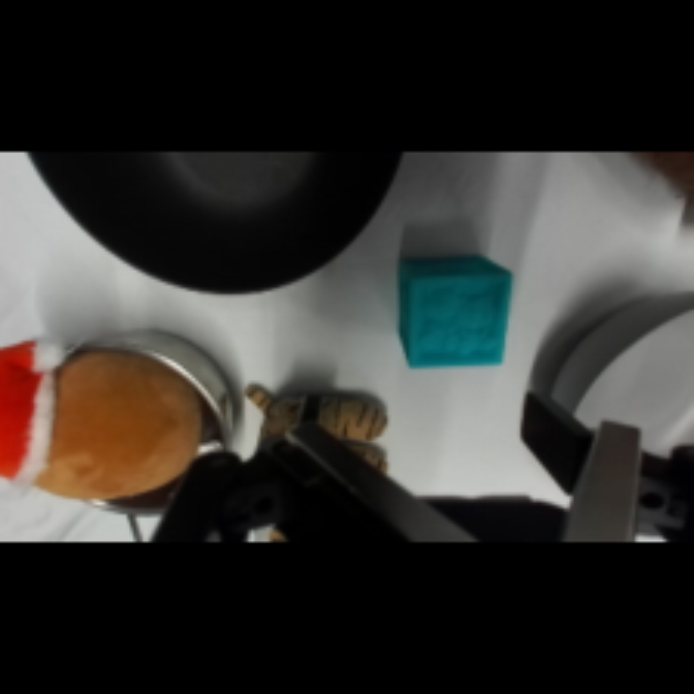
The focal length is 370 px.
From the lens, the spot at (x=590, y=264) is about 24.8 centimeters away.
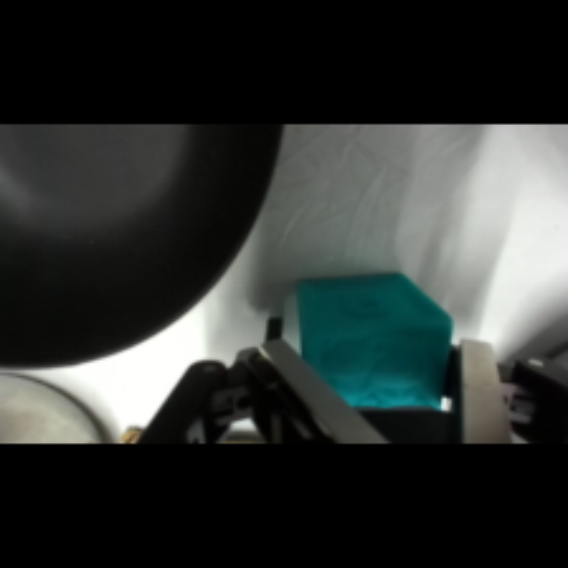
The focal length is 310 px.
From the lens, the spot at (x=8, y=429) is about 14.1 centimeters away.
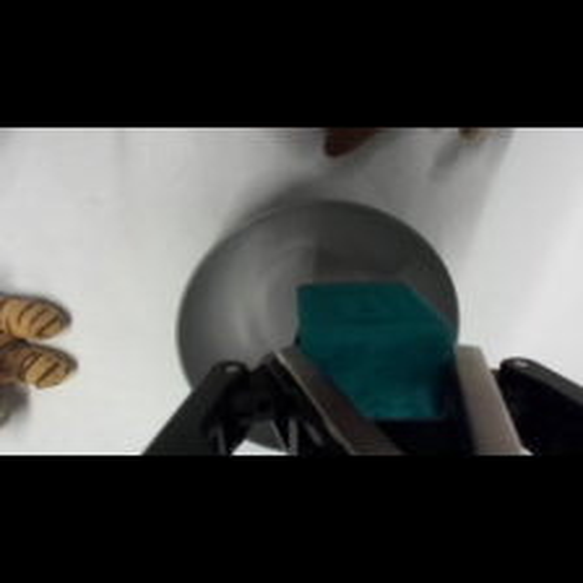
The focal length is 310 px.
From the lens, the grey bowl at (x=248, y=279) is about 22.6 centimeters away.
